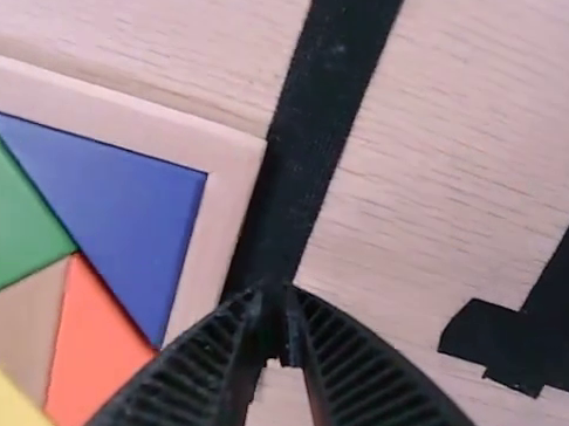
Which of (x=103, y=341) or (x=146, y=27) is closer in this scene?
(x=146, y=27)

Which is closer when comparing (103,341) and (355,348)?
(355,348)

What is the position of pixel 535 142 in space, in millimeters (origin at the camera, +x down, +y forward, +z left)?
(-17, 124, -60)

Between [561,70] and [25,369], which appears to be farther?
[25,369]

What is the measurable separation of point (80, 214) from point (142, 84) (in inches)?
1.33

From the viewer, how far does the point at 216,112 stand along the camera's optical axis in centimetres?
12.4

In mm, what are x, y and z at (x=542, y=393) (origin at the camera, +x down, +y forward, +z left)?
(52, 148, -74)

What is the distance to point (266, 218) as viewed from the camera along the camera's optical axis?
0.132m

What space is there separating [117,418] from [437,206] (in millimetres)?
85

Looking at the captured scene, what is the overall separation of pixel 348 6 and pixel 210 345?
3.00 inches

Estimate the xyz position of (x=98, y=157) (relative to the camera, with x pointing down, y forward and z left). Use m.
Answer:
(-0.012, 0.123, 0.042)

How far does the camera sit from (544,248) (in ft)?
0.437

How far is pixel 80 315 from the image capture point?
137 mm

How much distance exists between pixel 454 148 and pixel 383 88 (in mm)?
23

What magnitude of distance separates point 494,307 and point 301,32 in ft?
0.282

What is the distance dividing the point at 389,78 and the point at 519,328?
7.7 centimetres

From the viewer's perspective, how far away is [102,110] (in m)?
0.121

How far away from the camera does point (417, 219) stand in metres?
0.131

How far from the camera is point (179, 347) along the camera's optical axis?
0.333 ft

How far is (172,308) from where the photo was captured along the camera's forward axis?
0.137 meters

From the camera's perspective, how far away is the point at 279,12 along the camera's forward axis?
116 mm
